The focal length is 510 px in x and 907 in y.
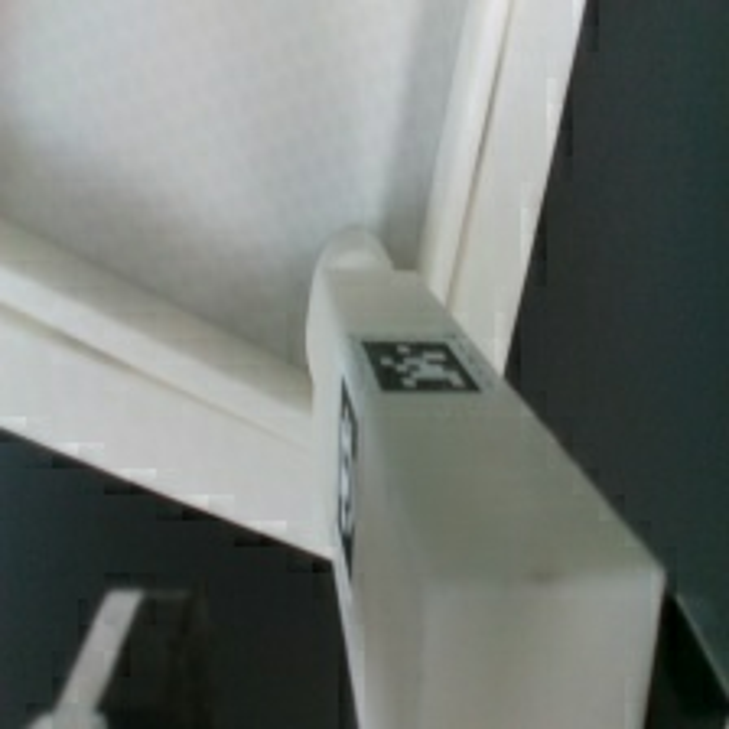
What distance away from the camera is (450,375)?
0.318ft

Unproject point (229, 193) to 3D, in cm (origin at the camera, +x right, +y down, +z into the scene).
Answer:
(-4.9, -3.2, 17.9)

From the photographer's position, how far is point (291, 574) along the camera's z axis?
0.206 metres

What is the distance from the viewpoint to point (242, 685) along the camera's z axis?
213 mm

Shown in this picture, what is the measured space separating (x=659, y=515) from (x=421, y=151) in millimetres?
135

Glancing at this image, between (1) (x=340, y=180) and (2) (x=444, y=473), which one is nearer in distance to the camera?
(2) (x=444, y=473)

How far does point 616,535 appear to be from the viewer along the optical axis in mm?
61

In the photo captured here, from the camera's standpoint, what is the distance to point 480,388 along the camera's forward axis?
93 millimetres

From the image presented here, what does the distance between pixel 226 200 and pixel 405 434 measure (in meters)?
0.121

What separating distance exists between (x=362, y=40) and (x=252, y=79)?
1.50 inches

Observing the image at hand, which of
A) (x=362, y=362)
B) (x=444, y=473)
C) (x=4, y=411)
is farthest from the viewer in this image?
(x=4, y=411)

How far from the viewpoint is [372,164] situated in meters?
0.182

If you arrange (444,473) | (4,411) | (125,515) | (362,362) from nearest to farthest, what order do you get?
(444,473) < (362,362) < (4,411) < (125,515)

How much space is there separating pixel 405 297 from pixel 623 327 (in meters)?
0.116

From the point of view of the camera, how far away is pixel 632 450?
8.35 inches

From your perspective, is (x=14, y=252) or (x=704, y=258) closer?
(x=14, y=252)

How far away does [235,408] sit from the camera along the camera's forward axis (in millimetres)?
159

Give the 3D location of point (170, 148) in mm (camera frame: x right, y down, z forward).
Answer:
(-68, -40, 175)

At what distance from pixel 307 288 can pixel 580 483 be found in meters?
0.136

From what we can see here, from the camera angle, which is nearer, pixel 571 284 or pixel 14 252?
pixel 14 252

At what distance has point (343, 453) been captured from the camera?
0.091 meters

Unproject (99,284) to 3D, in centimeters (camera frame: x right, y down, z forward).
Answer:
(-8.8, -1.4, 16.8)

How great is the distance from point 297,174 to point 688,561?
0.190 meters
